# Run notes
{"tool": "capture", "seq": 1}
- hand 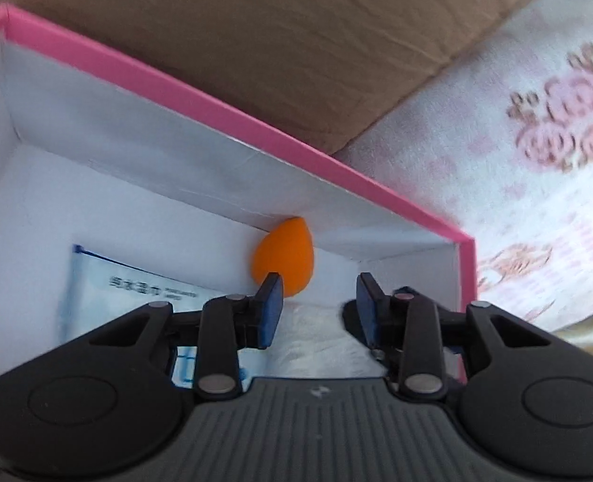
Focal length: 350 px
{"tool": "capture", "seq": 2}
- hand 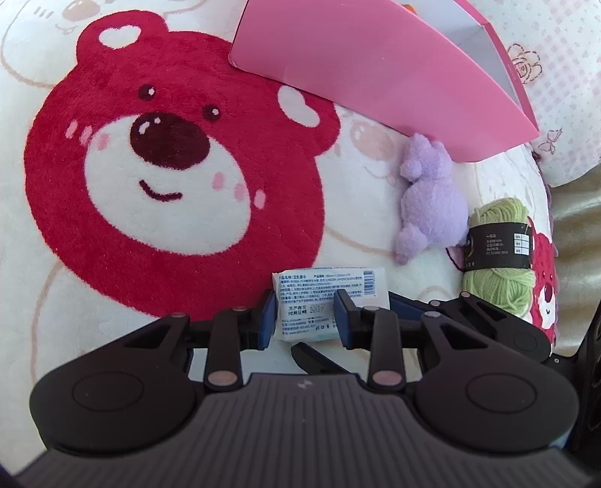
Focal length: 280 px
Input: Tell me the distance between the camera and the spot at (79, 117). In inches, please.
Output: 5.1 inches
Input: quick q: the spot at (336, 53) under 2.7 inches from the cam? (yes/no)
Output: no
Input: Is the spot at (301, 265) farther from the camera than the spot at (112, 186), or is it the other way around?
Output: the spot at (301, 265)
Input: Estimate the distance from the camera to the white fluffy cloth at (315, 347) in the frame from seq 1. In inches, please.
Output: 8.9 inches
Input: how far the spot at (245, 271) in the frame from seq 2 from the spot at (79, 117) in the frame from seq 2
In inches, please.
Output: 6.1 inches
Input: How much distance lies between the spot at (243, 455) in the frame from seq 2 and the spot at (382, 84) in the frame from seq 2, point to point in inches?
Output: 9.0 inches
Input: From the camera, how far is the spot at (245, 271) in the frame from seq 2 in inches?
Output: 6.4 inches
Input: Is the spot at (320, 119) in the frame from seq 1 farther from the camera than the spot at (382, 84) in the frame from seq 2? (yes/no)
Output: no
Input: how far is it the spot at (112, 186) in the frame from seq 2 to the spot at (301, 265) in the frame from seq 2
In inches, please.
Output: 5.1 inches
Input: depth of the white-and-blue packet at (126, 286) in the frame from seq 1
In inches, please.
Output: 6.6 inches
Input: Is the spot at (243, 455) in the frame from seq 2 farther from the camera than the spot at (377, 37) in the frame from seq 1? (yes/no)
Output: no
